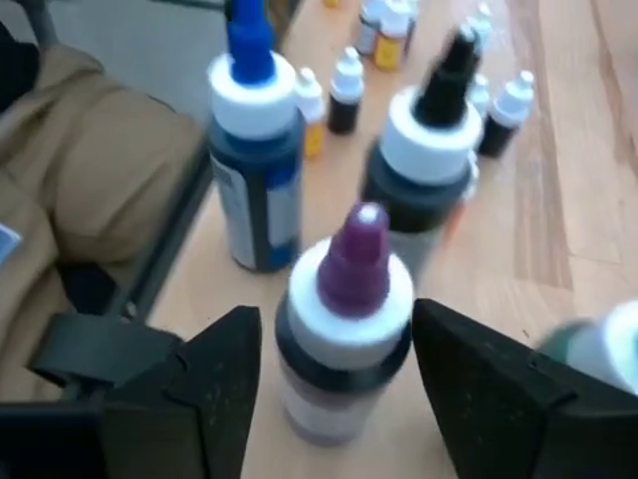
The horizontal offset in the image from the tool tip to the black-tipped bottle near (428,140) is twenty-six millimetres to the right.
Measured at the fingertips, my distance to the blue-tipped bottle near (253,147) is sixty-four millimetres.
From the hand camera's perspective, the black-tipped bottle near (428,140) is offset from the gripper centerline by forty millimetres up.
The fingertips would draw even with the black-tipped bottle near (428,140) after a forward move of twenty-seven millimetres.
